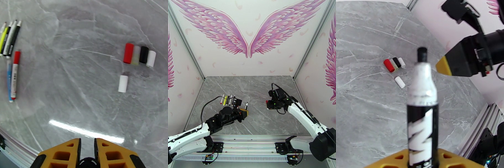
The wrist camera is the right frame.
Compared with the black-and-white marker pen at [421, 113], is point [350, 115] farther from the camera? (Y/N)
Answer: Y
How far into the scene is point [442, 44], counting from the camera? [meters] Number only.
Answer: 0.738
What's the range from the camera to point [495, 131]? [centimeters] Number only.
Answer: 51.2
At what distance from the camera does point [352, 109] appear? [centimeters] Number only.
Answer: 28.0
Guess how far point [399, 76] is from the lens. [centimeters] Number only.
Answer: 40.8
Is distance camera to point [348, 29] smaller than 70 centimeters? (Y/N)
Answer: Y
